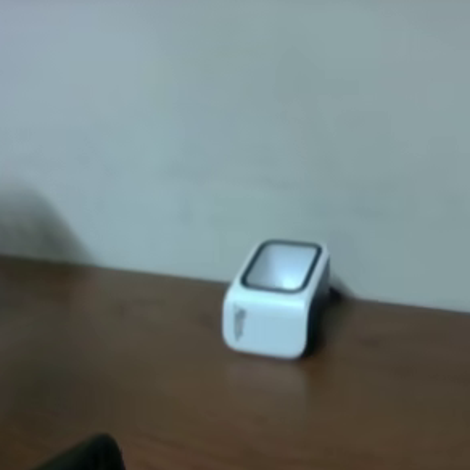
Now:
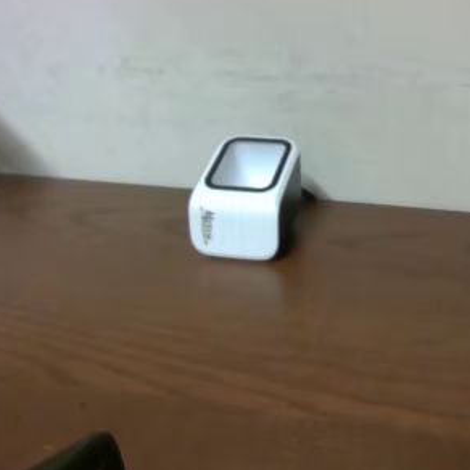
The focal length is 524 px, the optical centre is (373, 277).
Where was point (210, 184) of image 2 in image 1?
[244, 283]
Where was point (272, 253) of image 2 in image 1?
[299, 352]
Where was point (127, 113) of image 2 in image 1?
[171, 212]
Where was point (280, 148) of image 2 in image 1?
[312, 252]
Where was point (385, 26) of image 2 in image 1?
[412, 144]
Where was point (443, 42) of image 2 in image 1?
[465, 160]
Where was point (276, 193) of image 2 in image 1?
[305, 296]
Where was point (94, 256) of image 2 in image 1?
[130, 348]
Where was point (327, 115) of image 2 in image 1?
[356, 220]
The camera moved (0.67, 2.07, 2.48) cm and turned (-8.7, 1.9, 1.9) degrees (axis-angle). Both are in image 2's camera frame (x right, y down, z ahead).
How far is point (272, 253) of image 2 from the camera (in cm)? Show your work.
Same point in image 1: (299, 352)
Lens distortion: small
Corrected for the turn = (299, 352) rotated by (8.7, -1.9, -1.9) degrees = (283, 275)
Shift in y = 275 − 253 = 22 px
Pixels from centre = 275 − 277 = -2 px
Depth = (focal length × move down − pixels from centre × move ahead) ÷ shift = (524 × 2.07 − (-2) × 2.48) ÷ 22 = (1084.68 − (-4.96)) ÷ 22 = 1089.64 ÷ 22 = 49.5 cm
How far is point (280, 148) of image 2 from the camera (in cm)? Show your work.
Same point in image 1: (312, 252)
Lens distortion: small
Corrected for the turn = (312, 252) rotated by (8.7, -1.9, -1.9) degrees = (291, 173)
Shift in y = 173 − 148 = 25 px
Pixels from centre = 173 − 277 = -104 px
Depth = (focal length × move down − pixels from centre × move ahead) ÷ shift = (524 × 2.07 − (-104) × 2.48) ÷ 25 = (1084.68 − (-257.92)) ÷ 25 = 1342.6 ÷ 25 = 53.7 cm
